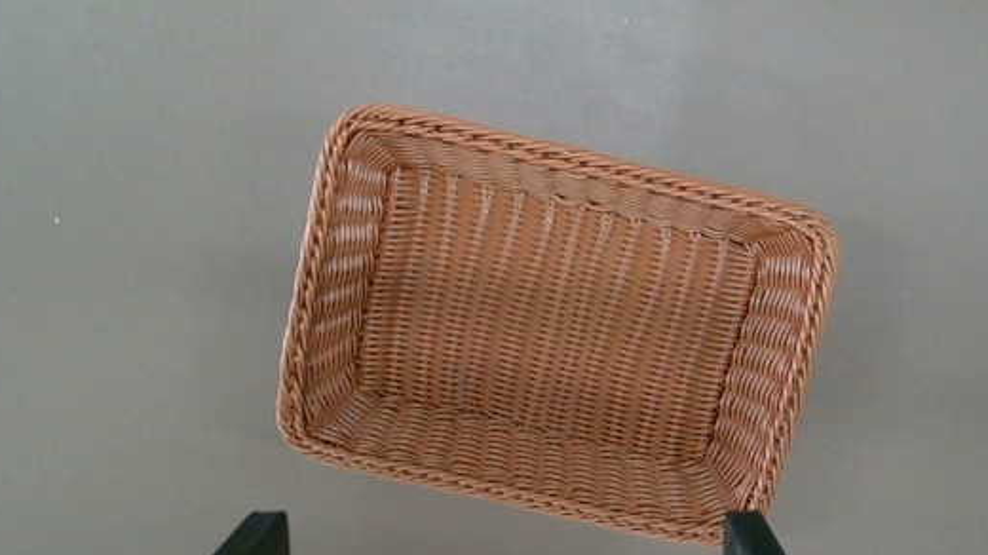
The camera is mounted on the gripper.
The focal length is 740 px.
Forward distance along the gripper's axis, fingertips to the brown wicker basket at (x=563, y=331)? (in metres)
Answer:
0.378 metres
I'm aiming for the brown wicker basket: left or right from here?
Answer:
right
